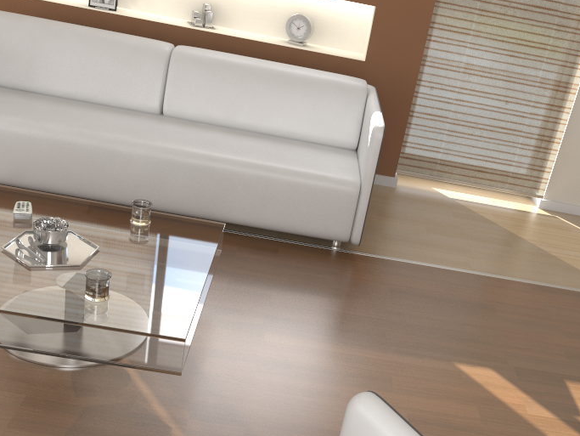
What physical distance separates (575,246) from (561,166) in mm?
683

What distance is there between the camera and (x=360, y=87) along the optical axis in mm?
4036

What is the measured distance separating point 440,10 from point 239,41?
1187 millimetres

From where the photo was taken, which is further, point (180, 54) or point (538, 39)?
point (538, 39)

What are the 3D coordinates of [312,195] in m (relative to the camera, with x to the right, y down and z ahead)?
(0.11, -0.11, 3.55)

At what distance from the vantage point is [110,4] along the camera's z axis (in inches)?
179

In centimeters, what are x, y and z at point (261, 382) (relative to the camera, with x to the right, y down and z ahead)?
(-10, 56, 257)

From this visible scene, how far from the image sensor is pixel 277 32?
4.71 metres

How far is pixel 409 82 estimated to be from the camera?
178 inches

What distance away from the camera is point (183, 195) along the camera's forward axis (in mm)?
3583

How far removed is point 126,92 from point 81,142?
1.92ft

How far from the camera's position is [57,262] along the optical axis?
8.22 feet

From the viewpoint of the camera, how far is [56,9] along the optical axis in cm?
449

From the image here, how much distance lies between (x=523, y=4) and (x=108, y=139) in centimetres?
253

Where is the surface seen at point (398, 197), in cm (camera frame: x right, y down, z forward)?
(67, -12, 459)

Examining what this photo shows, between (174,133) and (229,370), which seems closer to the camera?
(229,370)

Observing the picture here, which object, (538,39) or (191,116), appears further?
(538,39)

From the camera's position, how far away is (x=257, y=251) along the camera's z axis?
3.54 meters

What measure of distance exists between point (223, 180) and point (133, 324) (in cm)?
141

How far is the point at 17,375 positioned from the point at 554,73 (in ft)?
11.6

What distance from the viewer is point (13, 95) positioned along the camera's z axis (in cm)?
390

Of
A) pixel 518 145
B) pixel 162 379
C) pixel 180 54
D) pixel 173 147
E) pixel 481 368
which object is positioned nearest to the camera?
pixel 162 379

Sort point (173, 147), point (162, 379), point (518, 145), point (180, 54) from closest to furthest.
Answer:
1. point (162, 379)
2. point (173, 147)
3. point (180, 54)
4. point (518, 145)
